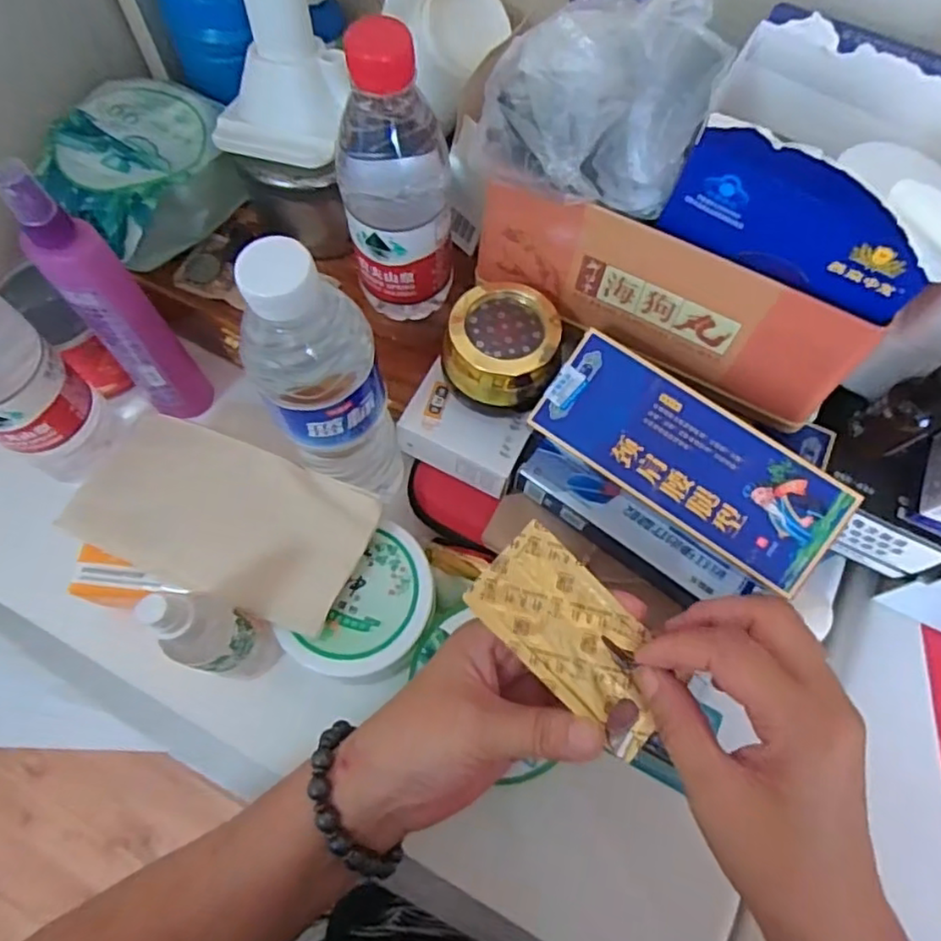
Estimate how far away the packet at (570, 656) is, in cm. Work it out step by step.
Endpoints: (487, 567), (653, 733)
True size ~ 10.4 cm
Size in pixels = sqrt((653 - 487)**2 + (733 - 567)**2) = 235 px
Focal length ~ 660 px
Distance from the camera = focal length * true size / size in pixels = 660 * 10.4 / 235 = 29.2 cm
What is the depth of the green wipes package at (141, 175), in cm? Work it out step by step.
Endpoints: (85, 96), (210, 234)
True size ~ 12.6 cm
Size in pixels = sqrt((210 - 85)**2 + (234 - 96)**2) = 186 px
Distance from the camera = focal length * true size / size in pixels = 660 * 12.6 / 186 = 44.7 cm
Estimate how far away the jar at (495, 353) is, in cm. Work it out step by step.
Endpoints: (502, 283), (502, 408)
True size ~ 7.0 cm
Size in pixels = 408 - 283 = 125 px
Distance from the camera = focal length * true size / size in pixels = 660 * 7.0 / 125 = 37.0 cm
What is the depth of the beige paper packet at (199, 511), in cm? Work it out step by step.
Endpoints: (92, 470), (349, 579)
True size ~ 16.4 cm
Size in pixels = sqrt((349 - 92)**2 + (579 - 470)**2) = 279 px
Distance from the camera = focal length * true size / size in pixels = 660 * 16.4 / 279 = 38.8 cm
